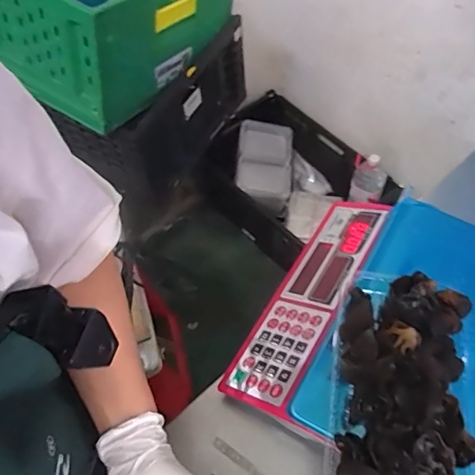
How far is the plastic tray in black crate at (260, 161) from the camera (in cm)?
155.4
